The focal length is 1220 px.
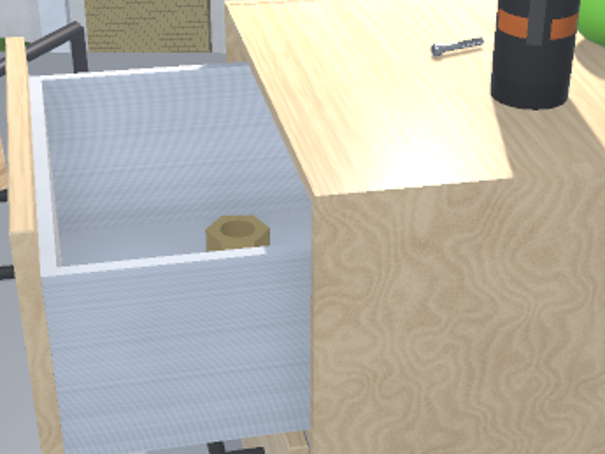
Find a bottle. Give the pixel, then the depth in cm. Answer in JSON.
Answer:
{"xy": [539, 0], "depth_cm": 66.5}

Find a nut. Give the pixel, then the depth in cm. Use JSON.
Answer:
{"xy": [237, 234], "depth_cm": 86.4}

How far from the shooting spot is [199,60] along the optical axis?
5.345 ft

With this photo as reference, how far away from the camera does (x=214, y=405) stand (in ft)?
2.198

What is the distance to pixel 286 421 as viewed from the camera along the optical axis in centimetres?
68.6

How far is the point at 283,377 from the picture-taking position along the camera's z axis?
2.200 feet

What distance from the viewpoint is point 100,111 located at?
84.8 cm
